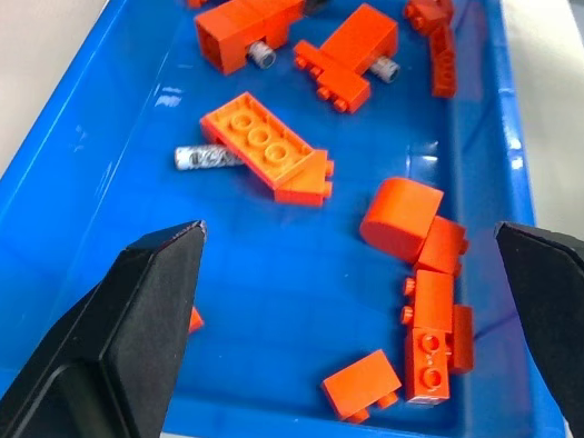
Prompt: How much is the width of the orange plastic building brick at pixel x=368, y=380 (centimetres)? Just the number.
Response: 1.7

